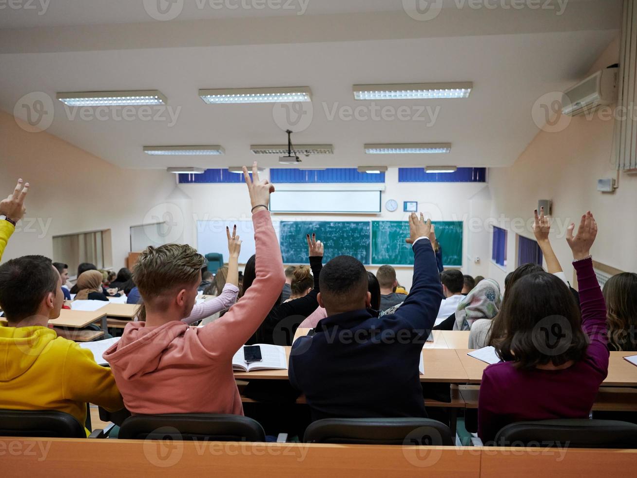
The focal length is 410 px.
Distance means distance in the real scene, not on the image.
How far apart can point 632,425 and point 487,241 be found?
8567 mm

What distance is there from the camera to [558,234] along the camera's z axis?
4.97 m

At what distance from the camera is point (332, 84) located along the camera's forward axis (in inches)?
176

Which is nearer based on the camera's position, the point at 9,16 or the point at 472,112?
the point at 9,16

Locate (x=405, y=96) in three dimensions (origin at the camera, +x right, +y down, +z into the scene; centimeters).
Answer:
(95, -154, 442)

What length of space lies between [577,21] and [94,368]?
13.6 ft

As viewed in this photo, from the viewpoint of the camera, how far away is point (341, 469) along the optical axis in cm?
120

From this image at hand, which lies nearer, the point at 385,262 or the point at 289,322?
the point at 289,322

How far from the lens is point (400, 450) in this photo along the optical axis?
1.17 meters

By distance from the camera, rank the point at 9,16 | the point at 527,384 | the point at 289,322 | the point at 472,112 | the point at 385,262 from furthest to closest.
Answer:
the point at 385,262
the point at 472,112
the point at 9,16
the point at 289,322
the point at 527,384

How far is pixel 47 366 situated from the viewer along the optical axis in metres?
1.30

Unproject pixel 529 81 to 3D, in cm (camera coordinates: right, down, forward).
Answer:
(220, -165, 423)

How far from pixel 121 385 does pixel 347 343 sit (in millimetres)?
701

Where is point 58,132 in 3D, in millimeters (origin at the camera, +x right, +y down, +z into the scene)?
(-3902, -1601, 6243)

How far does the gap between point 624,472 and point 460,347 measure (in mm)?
1228

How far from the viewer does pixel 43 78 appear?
4.53 m

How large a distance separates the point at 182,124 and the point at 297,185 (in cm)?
431

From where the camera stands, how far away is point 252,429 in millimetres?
1231

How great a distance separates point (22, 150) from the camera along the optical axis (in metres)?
5.70

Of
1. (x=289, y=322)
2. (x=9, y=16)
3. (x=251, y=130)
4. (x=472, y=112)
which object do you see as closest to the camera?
(x=289, y=322)

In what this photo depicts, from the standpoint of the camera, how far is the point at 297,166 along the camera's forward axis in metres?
8.09

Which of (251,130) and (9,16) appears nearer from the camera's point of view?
(9,16)

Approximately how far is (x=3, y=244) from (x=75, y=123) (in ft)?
17.2
